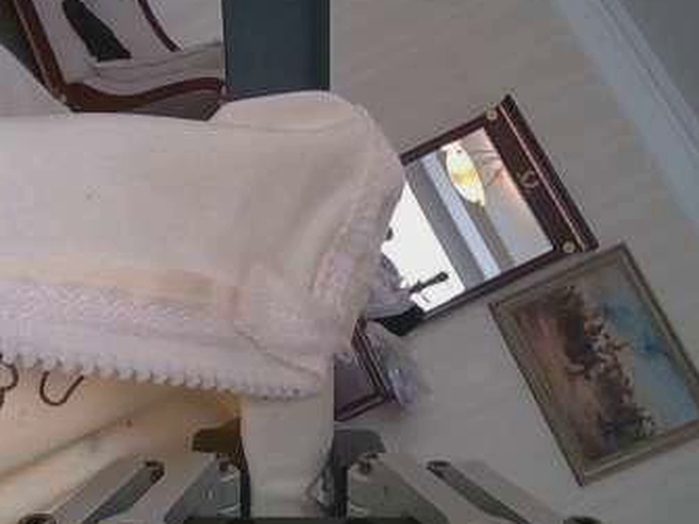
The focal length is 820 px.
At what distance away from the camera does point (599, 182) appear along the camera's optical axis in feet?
11.97

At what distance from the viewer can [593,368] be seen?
11.448 feet

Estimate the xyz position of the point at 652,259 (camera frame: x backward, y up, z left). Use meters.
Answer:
(-3.575, 0.009, -1.241)

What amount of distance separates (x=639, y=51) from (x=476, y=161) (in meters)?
0.85

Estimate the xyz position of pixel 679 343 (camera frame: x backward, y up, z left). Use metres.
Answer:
(-3.496, -0.330, -1.319)

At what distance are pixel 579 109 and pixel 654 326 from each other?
981 mm

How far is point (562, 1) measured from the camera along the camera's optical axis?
381.4 centimetres

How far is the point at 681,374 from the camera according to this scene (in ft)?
11.38

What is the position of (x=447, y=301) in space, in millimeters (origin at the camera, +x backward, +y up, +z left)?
(-3545, -168, -404)

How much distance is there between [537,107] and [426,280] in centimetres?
92.2

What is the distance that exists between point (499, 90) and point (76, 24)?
73.19 inches

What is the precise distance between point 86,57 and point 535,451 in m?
2.40

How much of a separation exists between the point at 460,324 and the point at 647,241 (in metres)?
0.85

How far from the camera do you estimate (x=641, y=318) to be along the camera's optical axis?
11.537 ft

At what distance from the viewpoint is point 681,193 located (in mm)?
3621

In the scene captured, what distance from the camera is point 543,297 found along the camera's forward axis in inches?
139.85

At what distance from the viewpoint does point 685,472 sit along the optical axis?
11.191 feet

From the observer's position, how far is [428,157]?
3.66 m
